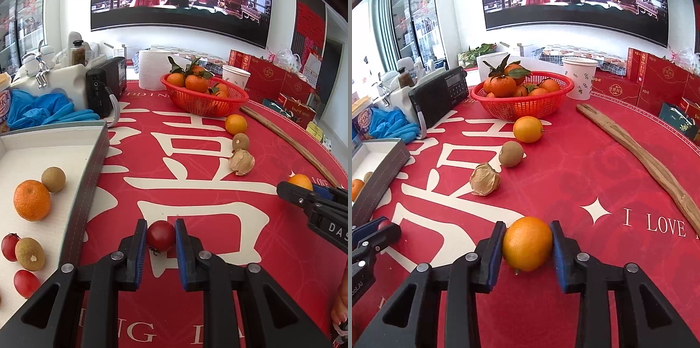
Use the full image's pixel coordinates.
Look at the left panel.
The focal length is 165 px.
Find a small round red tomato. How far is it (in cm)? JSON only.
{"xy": [160, 235], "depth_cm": 10.7}
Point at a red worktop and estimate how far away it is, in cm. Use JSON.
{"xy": [217, 214], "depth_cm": 14.5}
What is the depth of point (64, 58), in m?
0.165
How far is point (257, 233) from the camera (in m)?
0.132
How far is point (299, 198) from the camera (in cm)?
11.2
